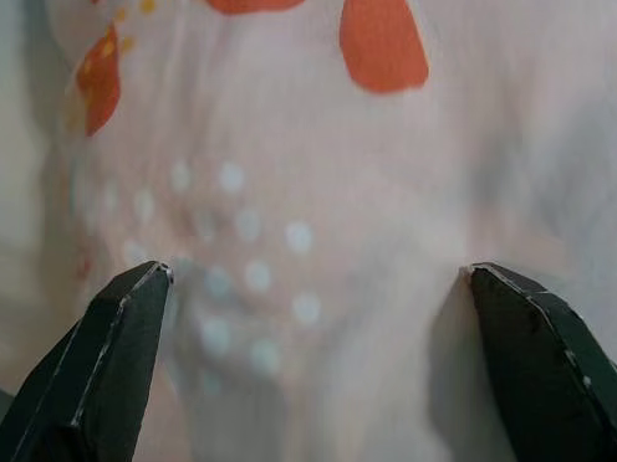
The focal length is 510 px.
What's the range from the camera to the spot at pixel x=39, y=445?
Approximately 6.3 cm.

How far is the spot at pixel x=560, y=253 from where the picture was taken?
Approximately 11.0 cm.

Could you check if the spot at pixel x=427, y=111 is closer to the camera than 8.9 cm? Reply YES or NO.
NO.

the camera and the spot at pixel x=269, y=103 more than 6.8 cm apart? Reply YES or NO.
YES.

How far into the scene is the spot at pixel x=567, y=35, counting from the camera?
Approximately 11.6 cm.

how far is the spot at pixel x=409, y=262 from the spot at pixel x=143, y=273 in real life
Approximately 5.5 cm.

